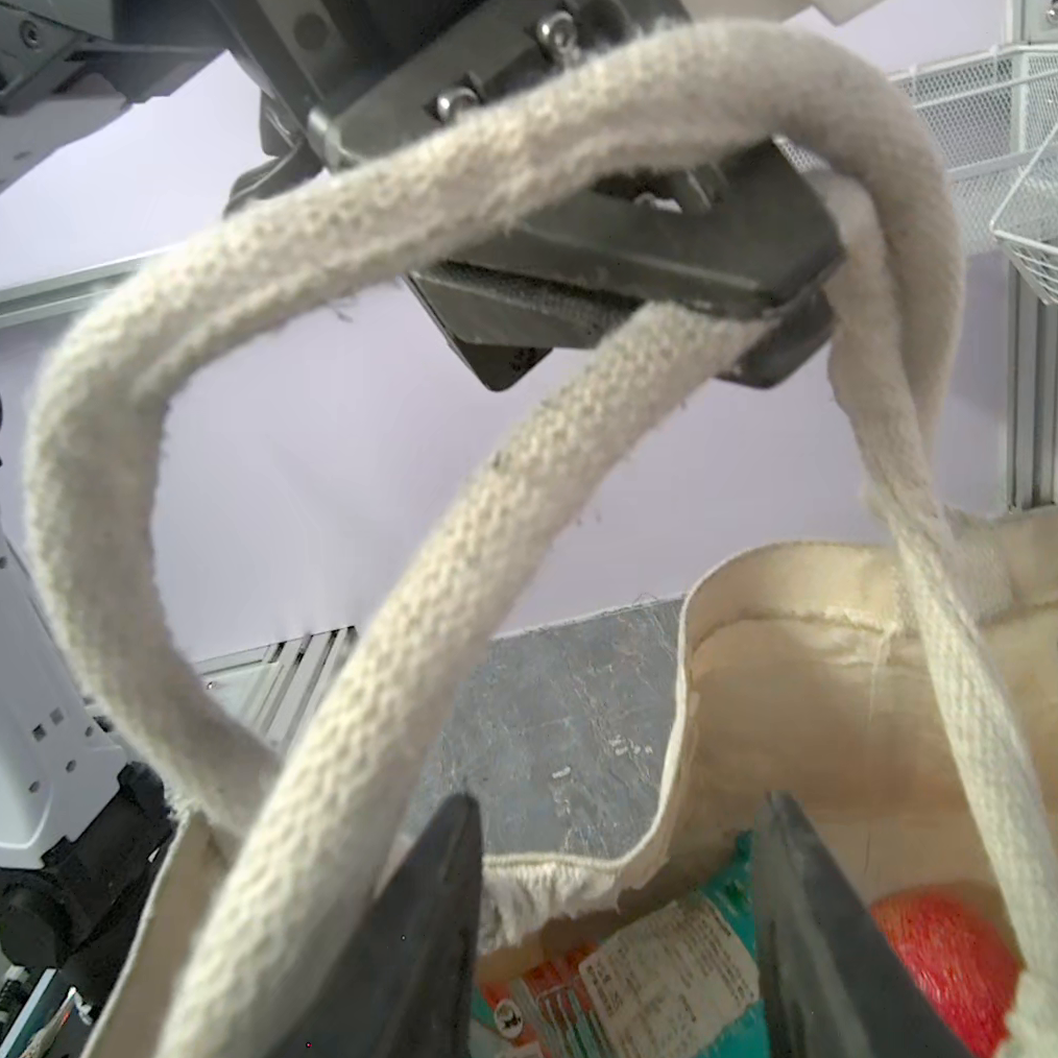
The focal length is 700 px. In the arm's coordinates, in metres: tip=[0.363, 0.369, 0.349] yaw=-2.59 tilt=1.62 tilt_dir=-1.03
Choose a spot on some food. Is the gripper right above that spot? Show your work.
Food: pixel (948, 944)
Going straight down, the gripper lands at: (603, 835)
Error right in the picture ≈ 0.093 m
Error up in the picture ≈ 0.113 m, after correcting for the viewing angle (in raw pixels, the point is below the landing spot)
Picture right, in the arm's axes = (cos(yaw), sin(yaw)) = (cos(-2.59), sin(-2.59)) = (-0.852, -0.524)
Picture up, in the arm's axes = (-sin(yaw), cos(yaw)) = (0.524, -0.852)
Move = error right · picture right + error up · picture up = 0.093 · (-0.852, -0.524) + 0.113 · (0.524, -0.852) = (-0.020, -0.145) m
Target = tip + move = (0.363, 0.369) + (-0.020, -0.145) = (0.343, 0.224) m
Distance to move = √((-0.020)² + (-0.145)²) = 0.146 m
Lined up (within 0.02 m)? 0.146 ≥ 0.02, so no
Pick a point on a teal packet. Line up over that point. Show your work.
Teal packet: pixel (642, 1006)
Going straight down, the gripper lands at: (603, 835)
Error right in the picture ≈ -0.031 m, after correcting for the viewing angle (in raw pixels, the point is right of the landing spot)
Error up in the picture ≈ 0.107 m, after correcting for the viewing angle (in raw pixels, the point is below the landing spot)
Picture right, in the arm's axes = (cos(yaw), sin(yaw)) = (cos(-2.59), sin(-2.59)) = (-0.852, -0.524)
Picture up, in the arm's axes = (-sin(yaw), cos(yaw)) = (0.524, -0.852)
Move = error right · picture right + error up · picture up = -0.031 · (-0.852, -0.524) + 0.107 · (0.524, -0.852) = (0.082, -0.075) m
Target = tip + move = (0.363, 0.369) + (0.082, -0.075) = (0.445, 0.294) m
Distance to move = √(0.082² + (-0.075)²) = 0.111 m
Lined up to begin with (within 0.02 m)? 0.111 ≥ 0.02, so no
